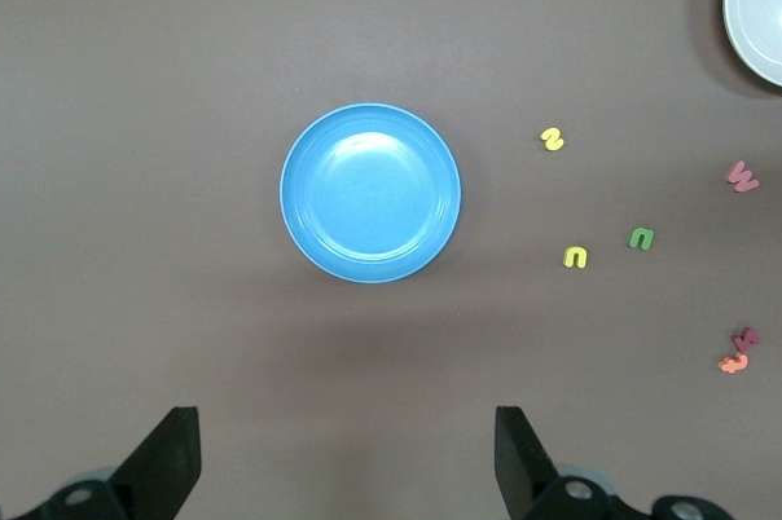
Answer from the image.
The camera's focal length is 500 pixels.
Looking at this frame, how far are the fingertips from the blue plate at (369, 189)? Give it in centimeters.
41.4
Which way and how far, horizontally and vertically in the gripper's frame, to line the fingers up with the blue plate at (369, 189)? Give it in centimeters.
left by 0.3; up by 7.0
